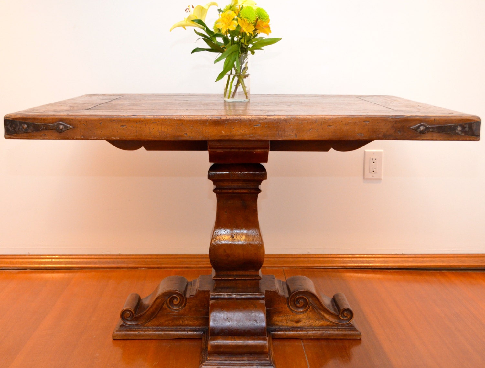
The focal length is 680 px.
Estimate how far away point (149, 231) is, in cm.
272.7
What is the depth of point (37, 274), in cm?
266.3
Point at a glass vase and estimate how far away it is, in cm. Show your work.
Location: (238, 81)
Opposite edges: (233, 102), (244, 54)
Size in pixels = √((244 - 233)² + (102 - 54)²) = 49 px
Physical size ≈ 15.7 cm
Distance = focal length × physical size / size in pixels = 680 × 15.7 / 49 = 217.9 cm
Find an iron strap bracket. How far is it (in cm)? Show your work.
Location: (450, 128)
Opposite edges: (410, 128), (479, 129)
Size in pixels = √((479 - 410)² + (129 - 128)²) = 69 px
Physical size ≈ 18.5 cm
Distance = focal length × physical size / size in pixels = 680 × 18.5 / 69 = 182.3 cm
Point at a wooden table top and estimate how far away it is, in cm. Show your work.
Location: (242, 118)
Opposite edges: (4, 118), (479, 121)
Size in pixels = √((479 - 4)² + (121 - 118)²) = 475 px
Physical size ≈ 126.8 cm
Distance = focal length × physical size / size in pixels = 680 × 126.8 / 475 = 181.5 cm
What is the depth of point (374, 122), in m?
1.821
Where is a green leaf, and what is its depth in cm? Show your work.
Location: (265, 42)
Opposite edges: (253, 44), (281, 39)
Size in pixels = √((281 - 253)² + (44 - 39)²) = 28 px
Physical size ≈ 8.9 cm
Distance = focal length × physical size / size in pixels = 680 × 8.9 / 28 = 216.1 cm
